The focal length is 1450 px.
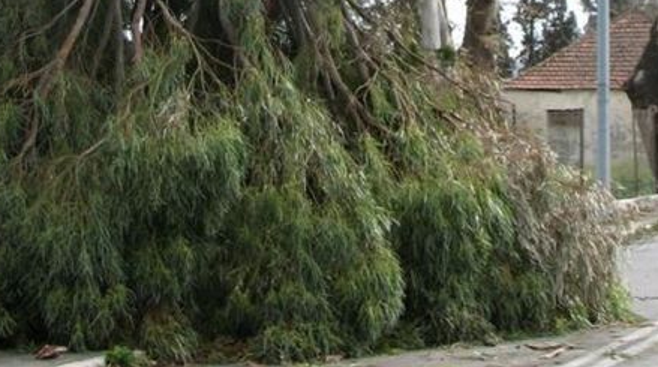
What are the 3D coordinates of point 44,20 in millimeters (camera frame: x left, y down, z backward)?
(2614, -1501, -13408)

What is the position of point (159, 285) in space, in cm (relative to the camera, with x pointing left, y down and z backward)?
(137, 83, -1181)

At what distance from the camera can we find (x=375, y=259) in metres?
12.1

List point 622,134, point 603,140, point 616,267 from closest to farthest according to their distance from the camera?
point 616,267 < point 603,140 < point 622,134

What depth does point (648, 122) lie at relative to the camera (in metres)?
32.7

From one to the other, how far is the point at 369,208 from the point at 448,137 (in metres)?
1.88

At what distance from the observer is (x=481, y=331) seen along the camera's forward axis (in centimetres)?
1297

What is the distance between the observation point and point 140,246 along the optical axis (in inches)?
473

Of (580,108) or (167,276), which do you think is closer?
(167,276)

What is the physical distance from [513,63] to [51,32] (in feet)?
192

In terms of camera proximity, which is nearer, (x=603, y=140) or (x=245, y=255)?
(x=245, y=255)

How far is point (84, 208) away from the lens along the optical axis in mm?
11646

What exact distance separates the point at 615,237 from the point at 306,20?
368 cm

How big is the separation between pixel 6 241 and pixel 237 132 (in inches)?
81.3

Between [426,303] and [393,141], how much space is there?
1.59m

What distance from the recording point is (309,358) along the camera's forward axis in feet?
39.3

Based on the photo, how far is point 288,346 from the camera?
38.9ft

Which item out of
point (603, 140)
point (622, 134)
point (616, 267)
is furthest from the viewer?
point (622, 134)

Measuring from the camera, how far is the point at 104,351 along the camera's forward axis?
11.8m

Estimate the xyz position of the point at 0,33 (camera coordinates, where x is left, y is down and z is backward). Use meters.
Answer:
(2.95, -1.35, -13.15)

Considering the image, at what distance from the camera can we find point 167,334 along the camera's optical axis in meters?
11.9

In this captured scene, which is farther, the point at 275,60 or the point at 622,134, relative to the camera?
the point at 622,134

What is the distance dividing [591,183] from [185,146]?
450cm
